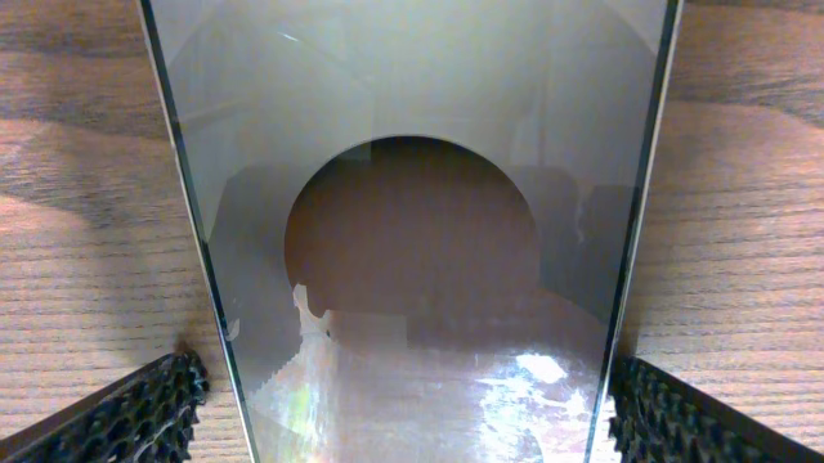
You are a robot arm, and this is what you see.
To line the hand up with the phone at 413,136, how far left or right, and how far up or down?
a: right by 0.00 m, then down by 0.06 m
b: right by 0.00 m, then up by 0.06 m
b
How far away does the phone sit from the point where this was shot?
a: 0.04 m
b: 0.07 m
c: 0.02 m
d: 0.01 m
b
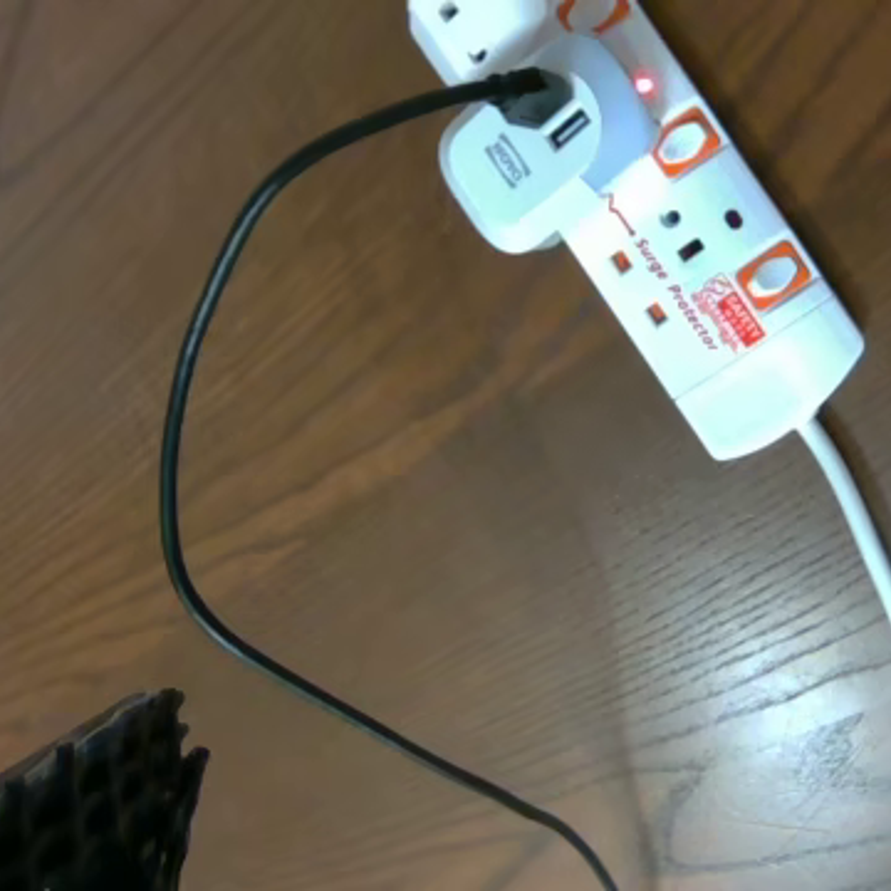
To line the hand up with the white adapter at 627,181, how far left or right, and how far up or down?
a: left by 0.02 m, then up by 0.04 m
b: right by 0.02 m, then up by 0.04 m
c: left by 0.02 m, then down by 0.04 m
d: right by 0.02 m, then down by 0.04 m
b
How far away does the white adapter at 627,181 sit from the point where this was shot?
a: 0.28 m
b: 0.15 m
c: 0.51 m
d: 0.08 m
a
